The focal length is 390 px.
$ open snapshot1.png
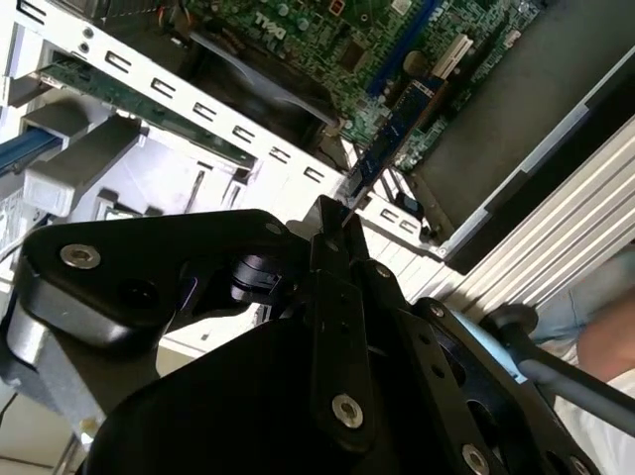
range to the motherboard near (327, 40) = 322 mm
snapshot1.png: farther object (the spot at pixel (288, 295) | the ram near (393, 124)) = The ram near (393, 124)
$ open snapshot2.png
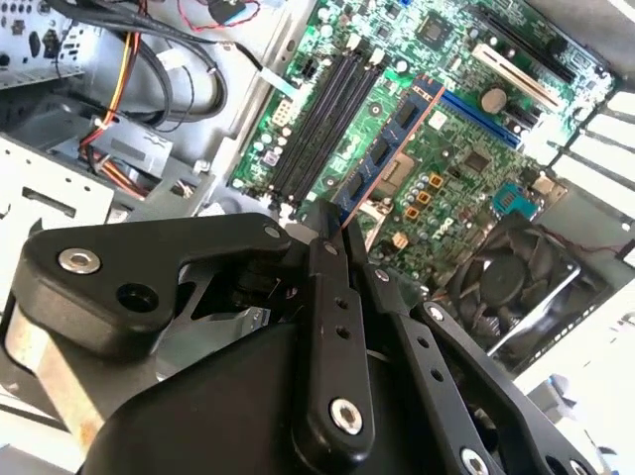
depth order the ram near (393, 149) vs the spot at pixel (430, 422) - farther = The ram near (393, 149)
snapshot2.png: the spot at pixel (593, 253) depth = 266 mm
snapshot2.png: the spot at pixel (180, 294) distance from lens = 92 mm
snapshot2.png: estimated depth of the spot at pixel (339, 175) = 356 mm
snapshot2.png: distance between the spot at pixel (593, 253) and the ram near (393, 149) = 212 mm
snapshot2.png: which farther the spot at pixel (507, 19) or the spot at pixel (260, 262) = The spot at pixel (507, 19)
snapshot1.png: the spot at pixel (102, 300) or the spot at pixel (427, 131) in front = The spot at pixel (102, 300)
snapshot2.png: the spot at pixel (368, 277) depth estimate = 119 mm
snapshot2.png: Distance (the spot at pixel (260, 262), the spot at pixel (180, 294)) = 22 mm
